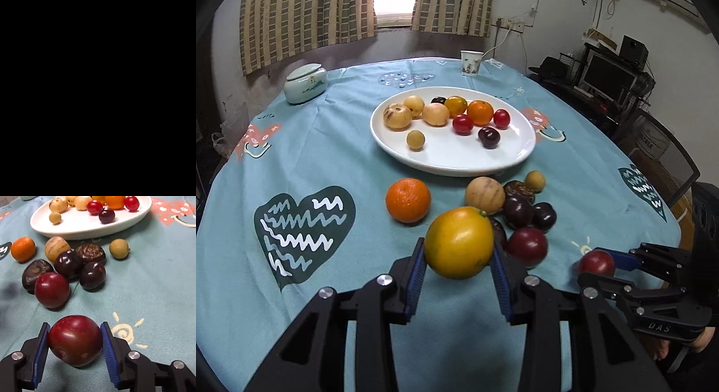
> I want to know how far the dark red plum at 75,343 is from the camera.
9.9 centimeters
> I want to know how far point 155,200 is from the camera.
30.8 centimeters
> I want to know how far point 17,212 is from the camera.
43.3 centimeters
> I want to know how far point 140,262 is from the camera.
19.4 centimeters
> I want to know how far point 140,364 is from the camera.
7.2 centimeters
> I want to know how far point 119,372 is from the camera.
7.1 centimeters
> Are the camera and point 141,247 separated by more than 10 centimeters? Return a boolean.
true
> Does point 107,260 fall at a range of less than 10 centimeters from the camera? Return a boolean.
false
